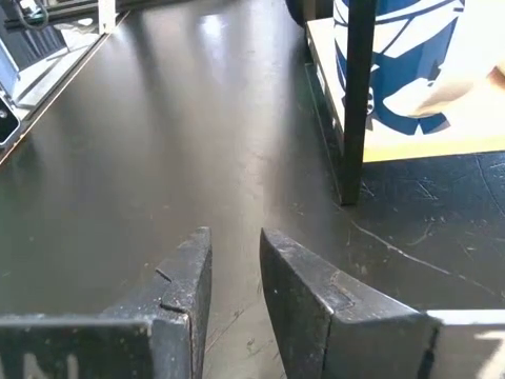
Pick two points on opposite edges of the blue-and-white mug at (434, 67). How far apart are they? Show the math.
True size ≈ 5.2 cm
Endpoints: (371, 67), (493, 67)
Apparent size = 493 - 371 = 122 px
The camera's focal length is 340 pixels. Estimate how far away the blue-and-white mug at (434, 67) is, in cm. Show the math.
Depth = focal length · true size / apparent size = 340 · 5.2 / 122 = 14.5 cm
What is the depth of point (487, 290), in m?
0.17
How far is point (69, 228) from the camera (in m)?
0.25
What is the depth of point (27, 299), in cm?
21.3
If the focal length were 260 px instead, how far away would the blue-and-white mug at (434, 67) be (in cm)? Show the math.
Depth = focal length · true size / apparent size = 260 · 5.2 / 122 = 11.1 cm
